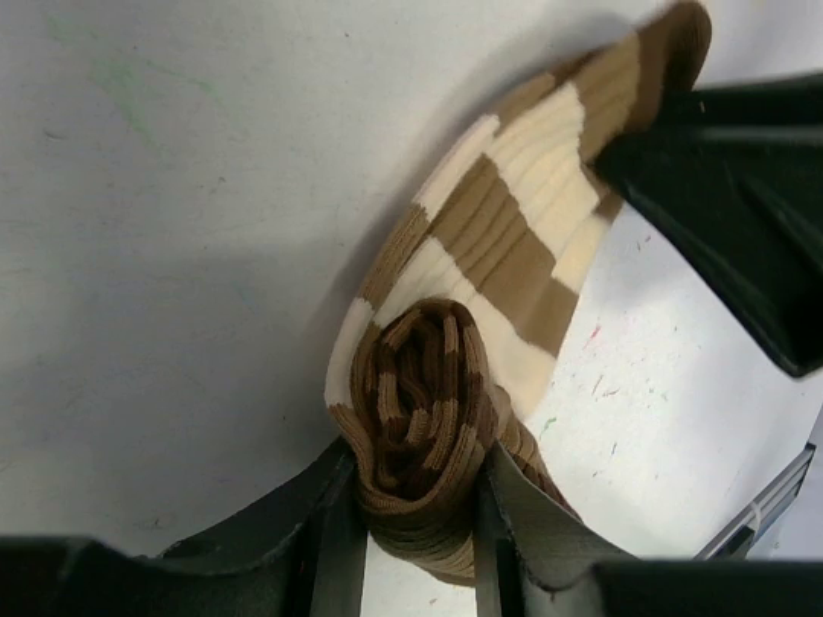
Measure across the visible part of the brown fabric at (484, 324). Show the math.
True span: about 12.2 cm
Edge pixels: (416, 563), (558, 68)
Span in pixels = sqrt((558 - 416)^2 + (563 - 68)^2) = 515 px
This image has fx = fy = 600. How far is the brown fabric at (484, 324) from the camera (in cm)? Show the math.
Distance = focal length * true span / span in pixels = 600 * 12.2 / 515 = 14.2 cm
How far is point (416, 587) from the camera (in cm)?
21.0
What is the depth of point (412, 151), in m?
0.14
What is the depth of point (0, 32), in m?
0.08
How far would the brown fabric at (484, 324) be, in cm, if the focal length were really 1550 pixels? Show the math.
Distance = focal length * true span / span in pixels = 1550 * 12.2 / 515 = 36.7 cm
